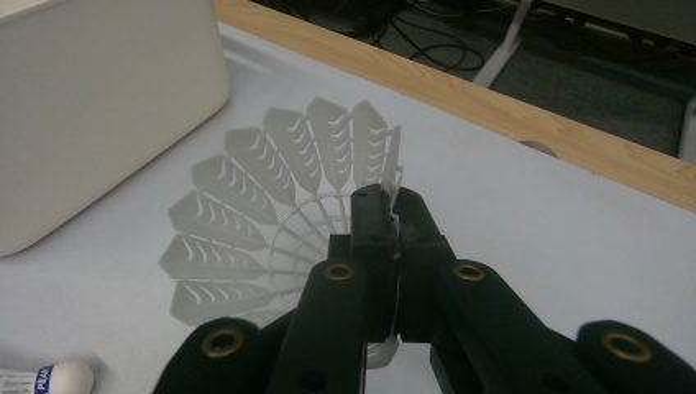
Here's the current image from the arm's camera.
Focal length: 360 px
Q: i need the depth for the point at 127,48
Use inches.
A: 9.3 in
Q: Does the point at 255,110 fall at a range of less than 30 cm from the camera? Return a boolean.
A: False
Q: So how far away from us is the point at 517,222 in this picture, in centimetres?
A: 29.8 cm
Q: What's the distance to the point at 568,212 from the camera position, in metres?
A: 0.307 m
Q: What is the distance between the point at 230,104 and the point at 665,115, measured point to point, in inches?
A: 68.0 in
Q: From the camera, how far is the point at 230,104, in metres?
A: 0.366 m
